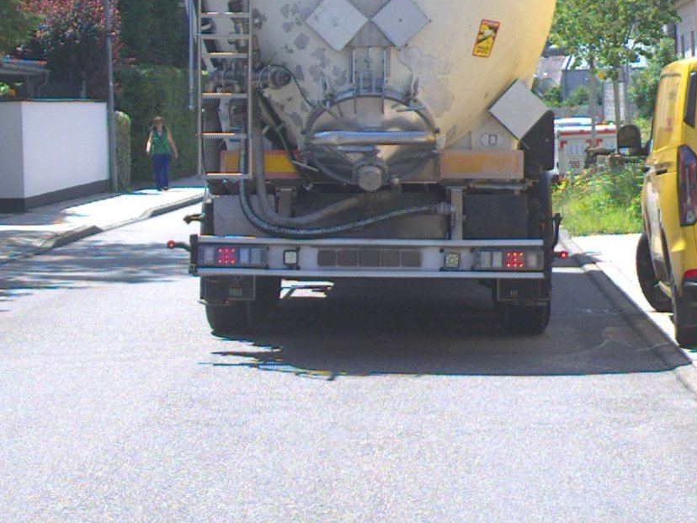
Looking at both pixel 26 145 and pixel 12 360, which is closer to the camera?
pixel 12 360

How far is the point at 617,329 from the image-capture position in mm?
21391

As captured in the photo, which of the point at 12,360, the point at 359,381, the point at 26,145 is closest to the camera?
the point at 359,381

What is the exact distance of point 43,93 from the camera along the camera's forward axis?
59849 mm

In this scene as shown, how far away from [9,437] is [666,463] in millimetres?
3340

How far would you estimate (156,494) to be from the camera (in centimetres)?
1196

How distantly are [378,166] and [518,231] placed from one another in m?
1.06

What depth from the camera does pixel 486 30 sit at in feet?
60.5

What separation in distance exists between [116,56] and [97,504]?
160 feet

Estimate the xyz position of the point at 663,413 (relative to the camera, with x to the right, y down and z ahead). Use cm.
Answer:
(169, 81, 1547)

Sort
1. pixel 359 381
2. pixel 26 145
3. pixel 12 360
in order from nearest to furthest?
pixel 359 381, pixel 12 360, pixel 26 145

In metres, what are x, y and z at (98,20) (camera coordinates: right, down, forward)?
(-5.20, -4.97, 60.08)

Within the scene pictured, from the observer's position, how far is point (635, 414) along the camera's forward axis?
1541cm

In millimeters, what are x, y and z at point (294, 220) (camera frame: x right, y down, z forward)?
(-349, -265, 18595)

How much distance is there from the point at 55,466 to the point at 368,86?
592cm

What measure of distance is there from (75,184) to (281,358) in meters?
32.8

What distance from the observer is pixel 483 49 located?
60.5 feet

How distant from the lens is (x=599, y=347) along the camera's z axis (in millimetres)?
20039

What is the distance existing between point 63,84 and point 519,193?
38.8m

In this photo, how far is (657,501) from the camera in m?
11.8

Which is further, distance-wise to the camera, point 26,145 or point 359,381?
point 26,145

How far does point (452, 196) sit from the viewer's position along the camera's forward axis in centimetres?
1905
